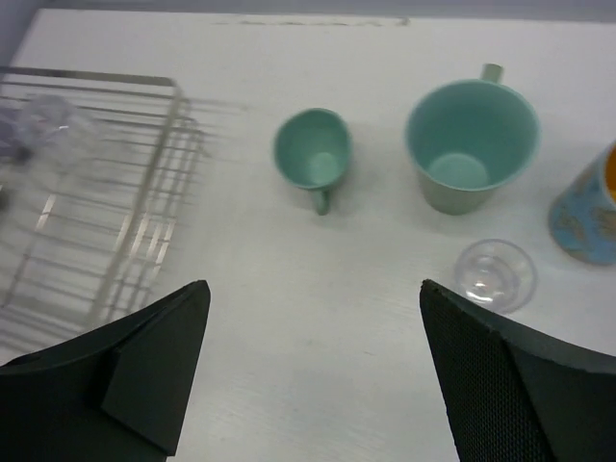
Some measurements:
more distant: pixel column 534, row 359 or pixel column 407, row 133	pixel column 407, row 133
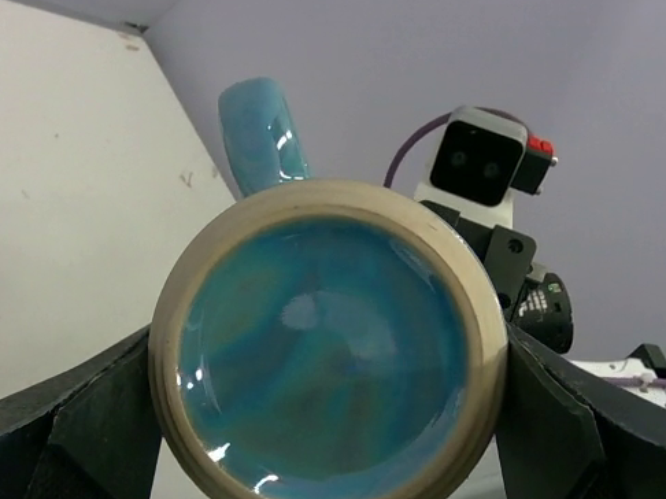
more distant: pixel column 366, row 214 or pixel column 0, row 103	pixel column 0, row 103
